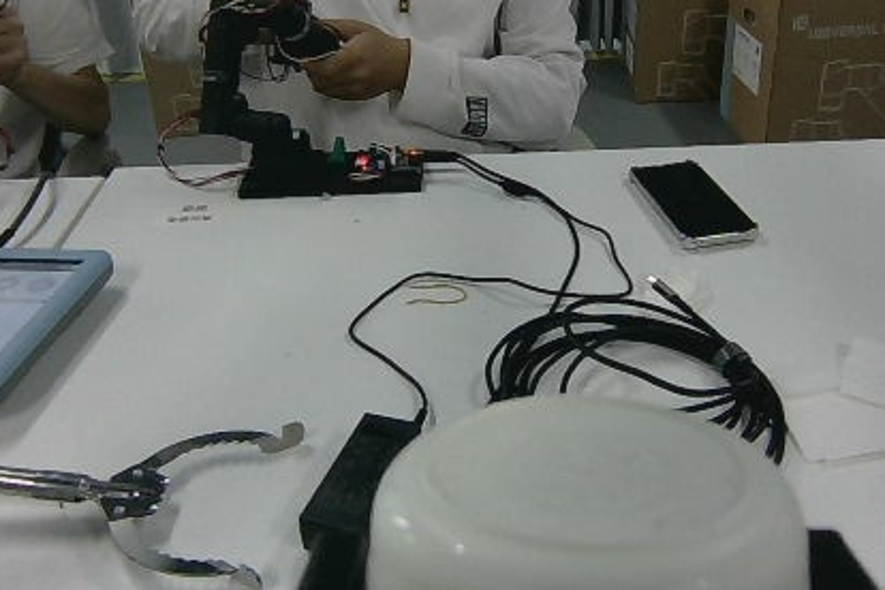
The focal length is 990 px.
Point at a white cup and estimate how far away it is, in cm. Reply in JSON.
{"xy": [586, 569], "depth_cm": 11.2}
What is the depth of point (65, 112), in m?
1.423
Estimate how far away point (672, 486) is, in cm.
12.9
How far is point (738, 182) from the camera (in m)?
1.070
